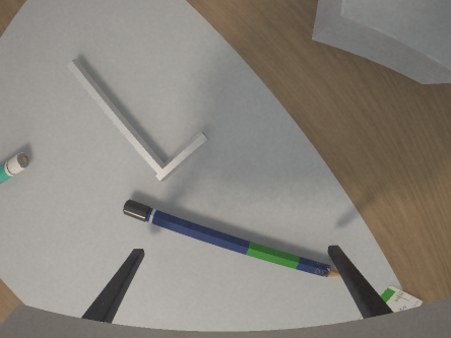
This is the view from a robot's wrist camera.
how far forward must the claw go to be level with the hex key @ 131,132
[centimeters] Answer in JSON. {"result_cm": 0.9}
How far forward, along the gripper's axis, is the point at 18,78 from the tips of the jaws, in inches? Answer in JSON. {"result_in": 0.6}
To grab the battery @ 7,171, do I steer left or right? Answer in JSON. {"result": "left"}
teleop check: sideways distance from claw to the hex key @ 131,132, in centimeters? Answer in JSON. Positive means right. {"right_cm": -5.2}
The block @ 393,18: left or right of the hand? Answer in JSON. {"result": "right"}
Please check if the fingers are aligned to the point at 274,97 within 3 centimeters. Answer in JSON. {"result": false}
